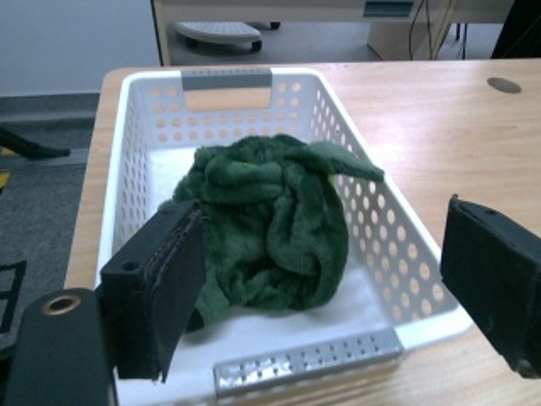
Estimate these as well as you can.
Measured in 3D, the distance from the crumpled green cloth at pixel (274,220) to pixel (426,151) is 24.7 cm.
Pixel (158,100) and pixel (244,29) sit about 167.2 cm from each other.
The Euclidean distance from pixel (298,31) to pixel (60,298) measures 228.1 cm.
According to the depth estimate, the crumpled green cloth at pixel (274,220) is 22.2 cm from the camera.
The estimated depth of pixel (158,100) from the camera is 32.7 cm.
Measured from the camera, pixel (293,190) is 21.9 cm away.
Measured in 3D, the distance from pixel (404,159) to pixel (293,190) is 20.7 cm.
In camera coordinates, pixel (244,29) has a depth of 181.3 cm.
